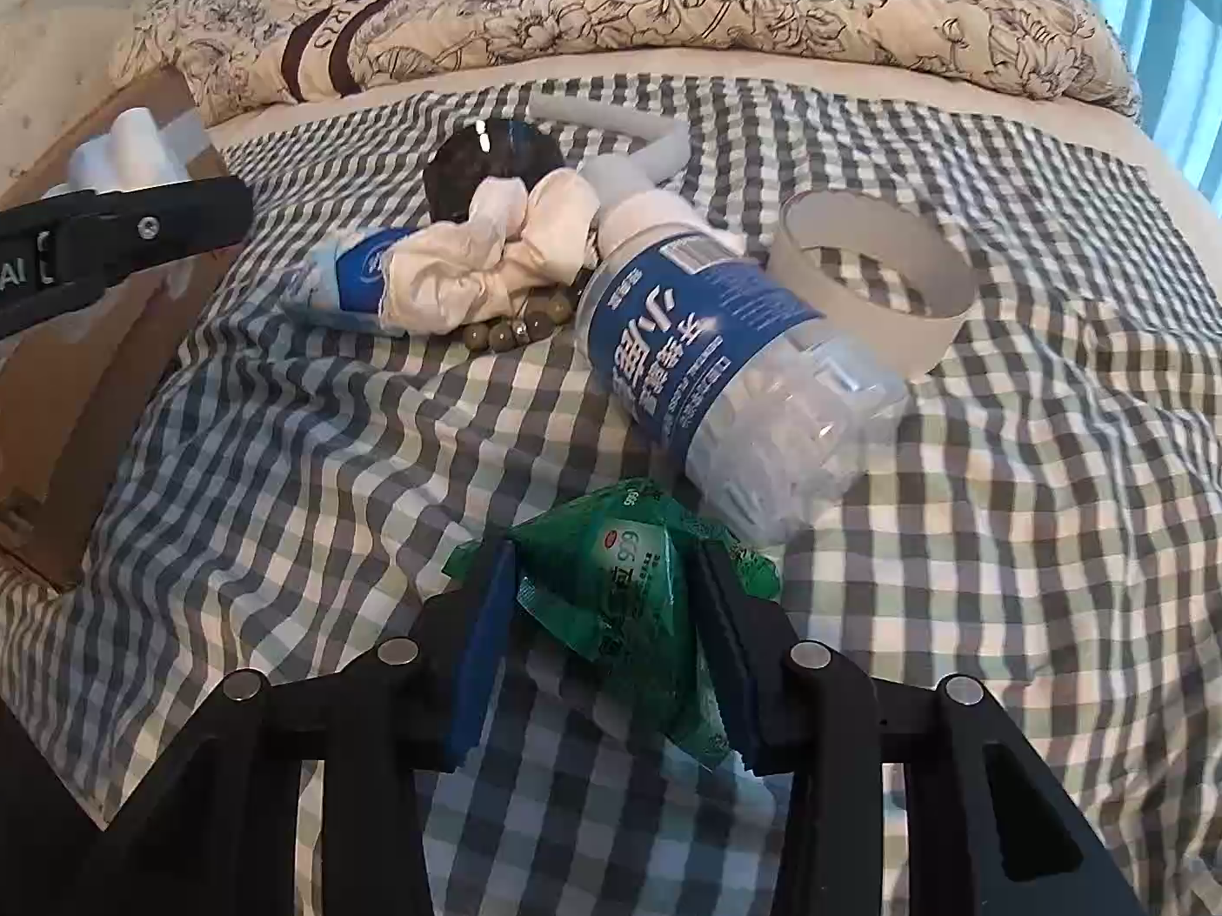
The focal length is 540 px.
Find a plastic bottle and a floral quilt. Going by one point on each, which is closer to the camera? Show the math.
Plastic bottle: pixel (737, 376), depth ≈ 12.4 cm
Floral quilt: pixel (297, 26), depth ≈ 48.7 cm
Compare the depths: 12.4 < 48.7
Closer: plastic bottle
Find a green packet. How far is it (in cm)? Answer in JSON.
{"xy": [602, 580], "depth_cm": 11.2}
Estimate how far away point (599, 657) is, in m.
0.110
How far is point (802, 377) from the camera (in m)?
0.119
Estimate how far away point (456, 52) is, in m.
0.450
